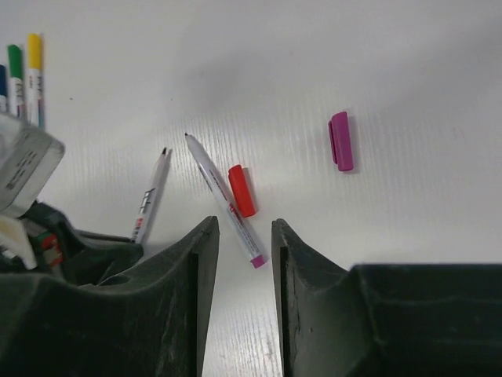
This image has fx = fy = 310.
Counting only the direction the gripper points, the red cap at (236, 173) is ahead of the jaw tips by 3.3 inches.
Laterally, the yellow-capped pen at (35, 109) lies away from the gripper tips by 9.9 inches left.
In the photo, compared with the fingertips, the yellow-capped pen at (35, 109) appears higher.
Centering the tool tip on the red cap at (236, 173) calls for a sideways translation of 0.5 inches left.
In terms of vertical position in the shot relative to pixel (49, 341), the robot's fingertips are further up.
